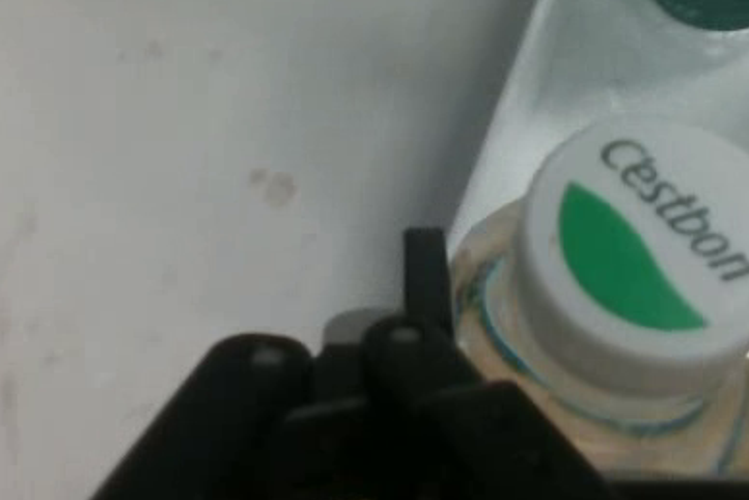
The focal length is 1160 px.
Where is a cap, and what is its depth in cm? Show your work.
Location: (653, 248)
Endpoints: (621, 393), (685, 126)
Span in pixels = √((685 - 621)² + (393 - 126)²) = 275 px
Actual span ≈ 3.7 cm
Distance = focal length · actual span / span in pixels = 1160 · 3.7 / 275 = 15.6 cm
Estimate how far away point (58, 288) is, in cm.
46.6
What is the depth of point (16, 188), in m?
0.484
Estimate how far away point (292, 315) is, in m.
0.452
